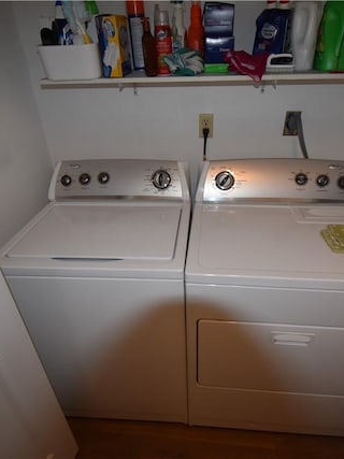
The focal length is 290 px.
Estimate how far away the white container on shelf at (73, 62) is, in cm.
112.1
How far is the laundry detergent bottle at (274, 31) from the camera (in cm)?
112.7
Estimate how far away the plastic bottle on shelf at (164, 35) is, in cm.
114.3
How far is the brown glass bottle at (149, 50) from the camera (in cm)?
115.2
